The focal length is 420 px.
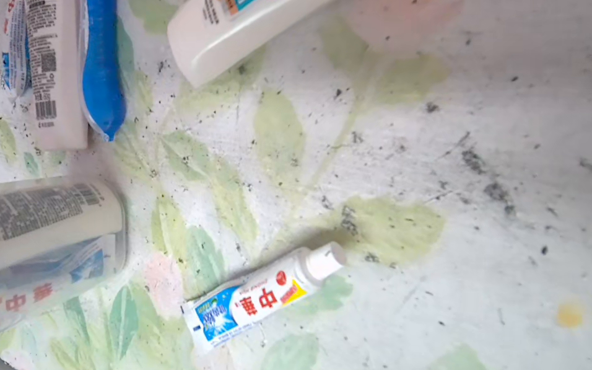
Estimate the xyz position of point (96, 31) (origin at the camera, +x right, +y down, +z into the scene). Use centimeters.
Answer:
(-11.6, -8.4, 22.3)

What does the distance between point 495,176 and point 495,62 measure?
0.039m

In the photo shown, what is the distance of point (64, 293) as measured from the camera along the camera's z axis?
0.697ft

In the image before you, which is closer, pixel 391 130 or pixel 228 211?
pixel 391 130

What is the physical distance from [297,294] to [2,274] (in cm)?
13.9

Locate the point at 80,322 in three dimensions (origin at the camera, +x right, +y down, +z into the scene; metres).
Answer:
(-0.161, 0.097, 0.284)

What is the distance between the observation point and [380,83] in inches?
7.33

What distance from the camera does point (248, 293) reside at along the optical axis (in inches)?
8.08

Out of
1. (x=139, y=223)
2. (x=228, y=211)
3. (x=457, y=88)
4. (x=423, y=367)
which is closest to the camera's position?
(x=457, y=88)

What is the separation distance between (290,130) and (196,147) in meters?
0.056

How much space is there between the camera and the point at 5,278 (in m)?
0.172

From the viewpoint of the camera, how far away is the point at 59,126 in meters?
0.229

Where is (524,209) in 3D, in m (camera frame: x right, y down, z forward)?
(0.079, 0.008, 0.176)

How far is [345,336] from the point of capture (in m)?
0.208

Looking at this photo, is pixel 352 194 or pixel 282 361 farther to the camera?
pixel 282 361

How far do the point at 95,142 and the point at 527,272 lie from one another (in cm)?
23.3

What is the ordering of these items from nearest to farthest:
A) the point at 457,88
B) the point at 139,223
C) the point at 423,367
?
the point at 457,88
the point at 423,367
the point at 139,223

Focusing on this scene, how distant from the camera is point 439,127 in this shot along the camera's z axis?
18.1 centimetres

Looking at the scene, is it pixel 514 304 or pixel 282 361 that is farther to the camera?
pixel 282 361

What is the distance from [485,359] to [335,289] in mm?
61

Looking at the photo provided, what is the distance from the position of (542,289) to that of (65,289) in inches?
8.56

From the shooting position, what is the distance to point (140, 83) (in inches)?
9.18

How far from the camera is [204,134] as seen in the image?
22.1cm
